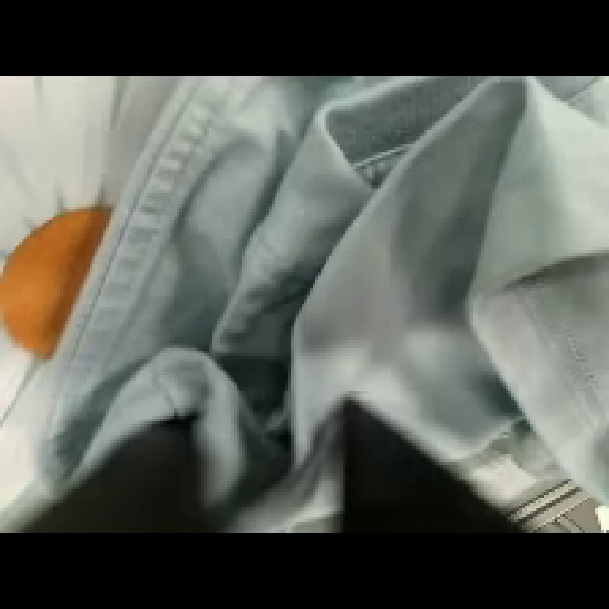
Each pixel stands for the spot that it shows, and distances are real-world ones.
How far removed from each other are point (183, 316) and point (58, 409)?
38 mm

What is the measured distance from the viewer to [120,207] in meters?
0.143

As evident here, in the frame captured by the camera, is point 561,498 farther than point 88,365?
Yes

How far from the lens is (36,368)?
154mm

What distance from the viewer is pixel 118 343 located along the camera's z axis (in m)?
0.156

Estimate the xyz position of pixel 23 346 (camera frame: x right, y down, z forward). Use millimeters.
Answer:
(-60, 7, 149)

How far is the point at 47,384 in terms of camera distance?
0.513ft

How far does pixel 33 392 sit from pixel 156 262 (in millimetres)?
43

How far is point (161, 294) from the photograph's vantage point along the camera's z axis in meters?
0.155

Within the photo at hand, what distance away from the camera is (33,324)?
0.148 m

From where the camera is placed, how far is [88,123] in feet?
0.443

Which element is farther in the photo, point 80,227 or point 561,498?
point 561,498

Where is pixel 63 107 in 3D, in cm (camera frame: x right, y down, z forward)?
(-4.4, -4.2, 13.1)

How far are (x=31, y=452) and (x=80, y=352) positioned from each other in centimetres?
3.1

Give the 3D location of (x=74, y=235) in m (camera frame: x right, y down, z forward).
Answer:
(-0.046, -0.018, 0.143)

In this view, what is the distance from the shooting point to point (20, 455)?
16.3 centimetres

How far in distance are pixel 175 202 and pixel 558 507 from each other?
0.363 meters

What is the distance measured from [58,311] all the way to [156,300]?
2.2cm

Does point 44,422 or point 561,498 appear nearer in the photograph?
point 44,422

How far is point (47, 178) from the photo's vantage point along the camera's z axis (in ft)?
0.448

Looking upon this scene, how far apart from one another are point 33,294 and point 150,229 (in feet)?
0.097
